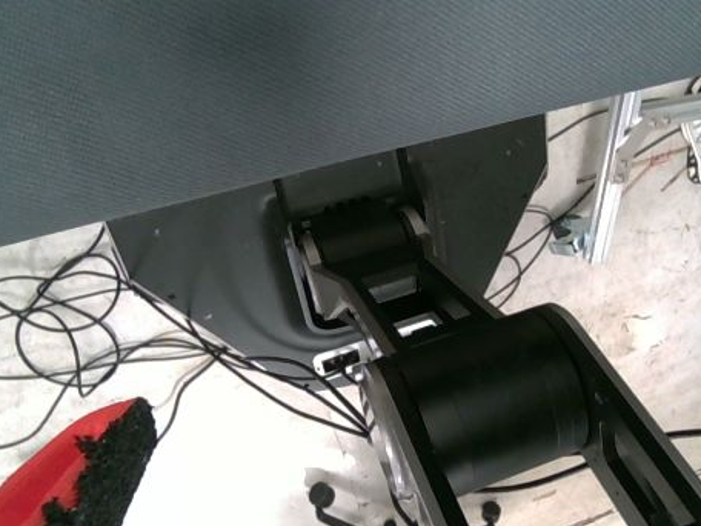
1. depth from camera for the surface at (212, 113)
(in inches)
5.1 inches
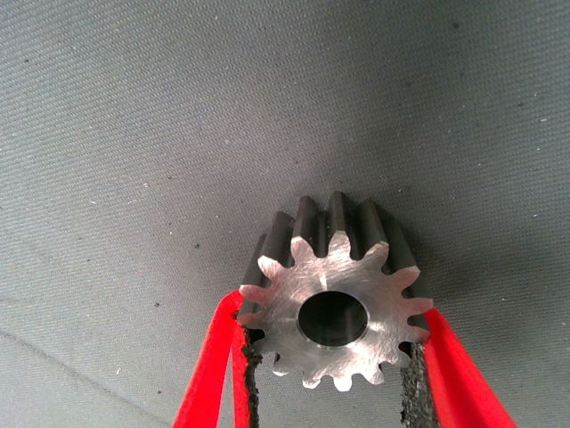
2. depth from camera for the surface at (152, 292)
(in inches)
4.3 inches
